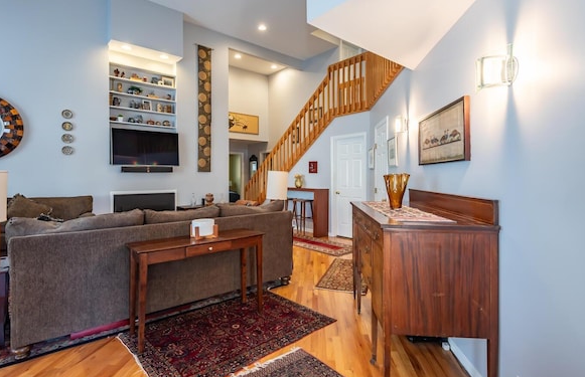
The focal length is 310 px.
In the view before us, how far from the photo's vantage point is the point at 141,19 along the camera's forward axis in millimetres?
5108

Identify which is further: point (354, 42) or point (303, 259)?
point (303, 259)

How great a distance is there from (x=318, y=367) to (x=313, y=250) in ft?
10.6

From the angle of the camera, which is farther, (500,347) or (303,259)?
(303,259)

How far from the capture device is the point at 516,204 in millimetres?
1538

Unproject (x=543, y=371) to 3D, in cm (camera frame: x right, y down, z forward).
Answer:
(108, 79, 135)

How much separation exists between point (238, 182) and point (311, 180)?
12.5 ft

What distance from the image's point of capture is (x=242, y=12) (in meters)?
5.72

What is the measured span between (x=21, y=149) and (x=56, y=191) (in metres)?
0.75

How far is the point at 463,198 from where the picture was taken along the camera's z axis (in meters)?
2.02

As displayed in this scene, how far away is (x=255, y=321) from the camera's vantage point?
2638 millimetres

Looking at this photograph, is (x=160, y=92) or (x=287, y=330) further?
(x=160, y=92)

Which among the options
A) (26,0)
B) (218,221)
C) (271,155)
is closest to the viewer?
(218,221)

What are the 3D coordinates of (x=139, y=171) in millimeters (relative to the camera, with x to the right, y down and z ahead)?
(-2769, -308, 5406)

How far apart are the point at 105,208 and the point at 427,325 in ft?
17.0

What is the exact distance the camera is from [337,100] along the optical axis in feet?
21.3

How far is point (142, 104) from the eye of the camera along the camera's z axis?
5513mm

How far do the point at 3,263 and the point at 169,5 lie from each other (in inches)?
190

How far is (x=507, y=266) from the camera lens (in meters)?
1.61

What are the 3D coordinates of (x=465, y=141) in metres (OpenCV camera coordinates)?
(1.13, -0.31, 2.05)

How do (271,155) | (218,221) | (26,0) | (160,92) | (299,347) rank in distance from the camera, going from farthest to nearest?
(271,155)
(160,92)
(26,0)
(218,221)
(299,347)

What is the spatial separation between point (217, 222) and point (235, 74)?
6857mm

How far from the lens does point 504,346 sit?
163cm
